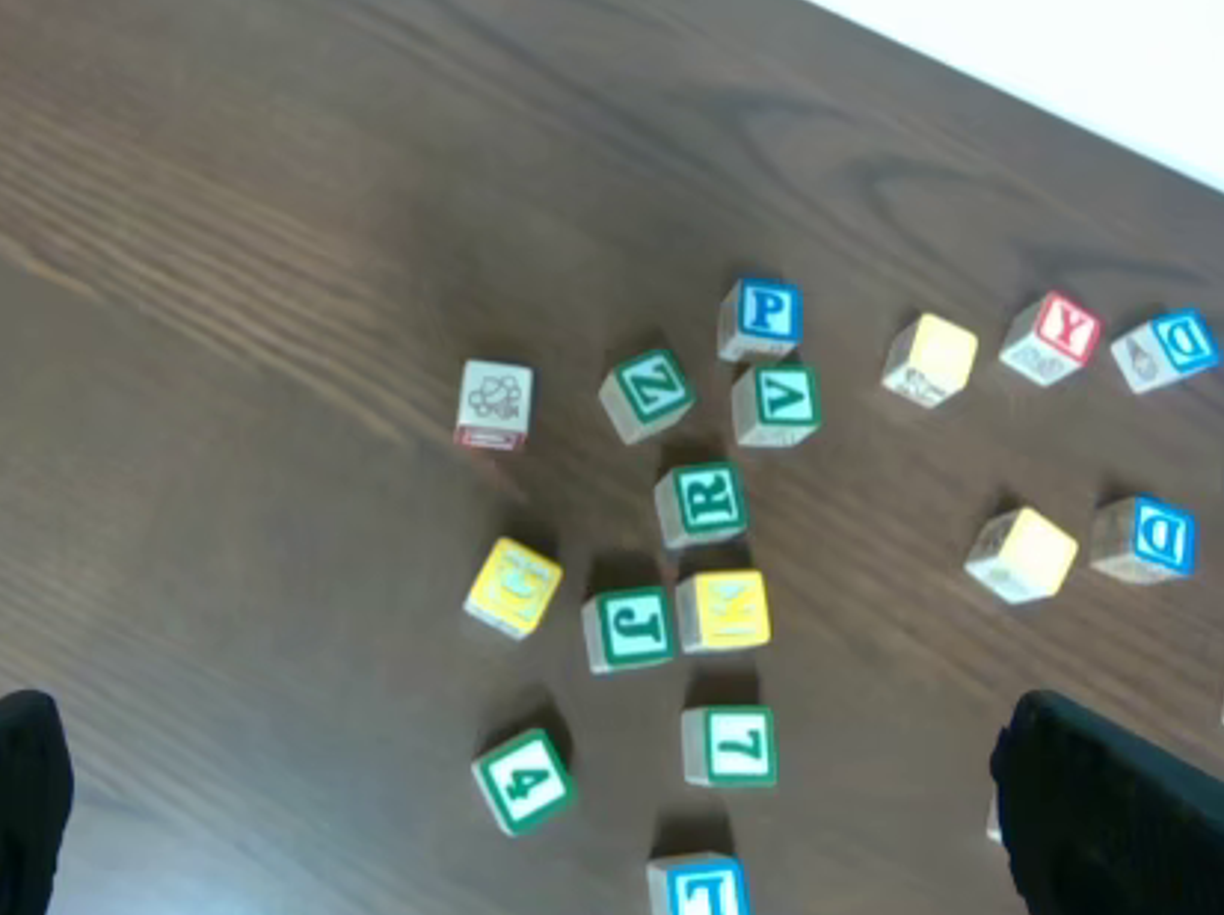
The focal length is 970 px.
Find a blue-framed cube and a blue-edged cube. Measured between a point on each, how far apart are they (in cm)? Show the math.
Blue-framed cube: pixel (1148, 528), depth ≈ 44.5 cm
Blue-edged cube: pixel (700, 892), depth ≈ 36.8 cm
Offset across the image ≈ 25.8 cm
Depth offset = 44.5 - 36.8 = 7.7 cm
Straight-line distance = sqrt(offset across the image^2 + depth offset^2) = sqrt(25.8^2 + 7.7^2) = 26.9 cm
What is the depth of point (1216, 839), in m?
0.065
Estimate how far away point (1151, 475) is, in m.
0.489
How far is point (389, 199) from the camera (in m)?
0.484
